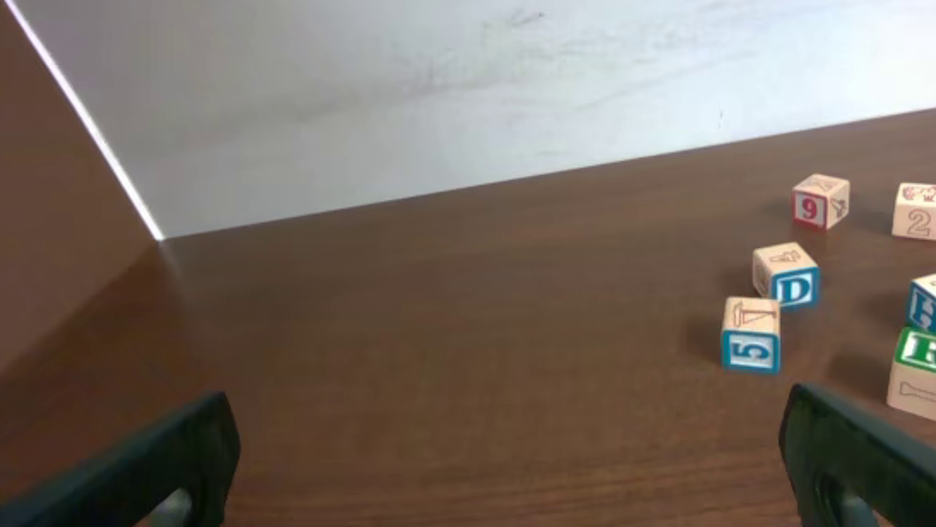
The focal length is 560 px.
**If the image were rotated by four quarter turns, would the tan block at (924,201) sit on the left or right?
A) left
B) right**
B

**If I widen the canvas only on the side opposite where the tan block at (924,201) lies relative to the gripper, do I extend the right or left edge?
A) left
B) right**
A

